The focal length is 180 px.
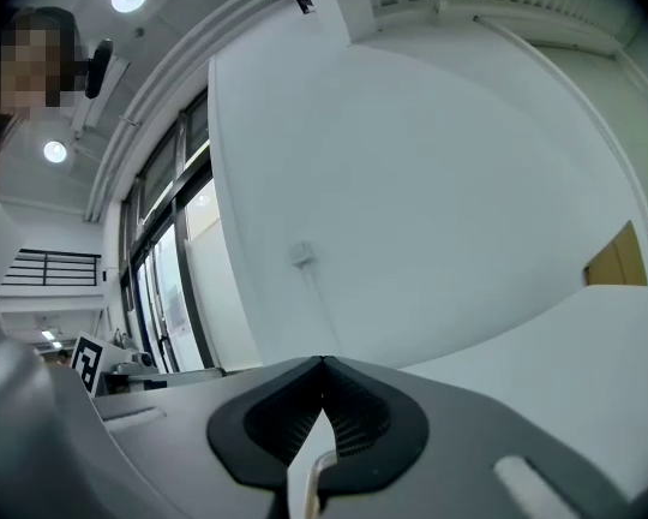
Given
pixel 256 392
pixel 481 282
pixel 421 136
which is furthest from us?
pixel 421 136

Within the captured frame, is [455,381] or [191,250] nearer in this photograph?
[455,381]

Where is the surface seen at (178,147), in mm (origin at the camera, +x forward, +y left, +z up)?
(1791, 1908, 1508)

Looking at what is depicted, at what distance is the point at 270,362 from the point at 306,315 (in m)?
0.288

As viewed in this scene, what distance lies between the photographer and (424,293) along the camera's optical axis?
56.2cm

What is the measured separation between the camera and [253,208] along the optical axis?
0.839 metres

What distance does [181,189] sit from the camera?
5.017 ft

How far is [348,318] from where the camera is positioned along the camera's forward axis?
2.106ft

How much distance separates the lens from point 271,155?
838mm

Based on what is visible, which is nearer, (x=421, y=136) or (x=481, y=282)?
(x=481, y=282)

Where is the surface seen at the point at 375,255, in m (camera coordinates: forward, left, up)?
(0.632, -0.182, 0.016)

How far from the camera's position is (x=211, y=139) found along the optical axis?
105.4 cm

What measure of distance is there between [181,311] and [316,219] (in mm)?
1653

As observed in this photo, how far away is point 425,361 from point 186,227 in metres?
2.176

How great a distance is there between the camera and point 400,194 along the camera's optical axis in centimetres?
62.0

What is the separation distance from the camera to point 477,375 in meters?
0.290

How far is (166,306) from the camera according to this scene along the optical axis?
61.71 inches

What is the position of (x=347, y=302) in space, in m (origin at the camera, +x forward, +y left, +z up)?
(0.649, -0.086, -0.156)

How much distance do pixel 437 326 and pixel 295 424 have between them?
24.73 inches

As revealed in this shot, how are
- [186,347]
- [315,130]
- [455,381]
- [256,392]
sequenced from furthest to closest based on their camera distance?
[186,347], [315,130], [455,381], [256,392]

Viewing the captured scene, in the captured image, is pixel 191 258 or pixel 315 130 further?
pixel 191 258

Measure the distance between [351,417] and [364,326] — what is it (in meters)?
0.591

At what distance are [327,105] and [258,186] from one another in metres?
0.543
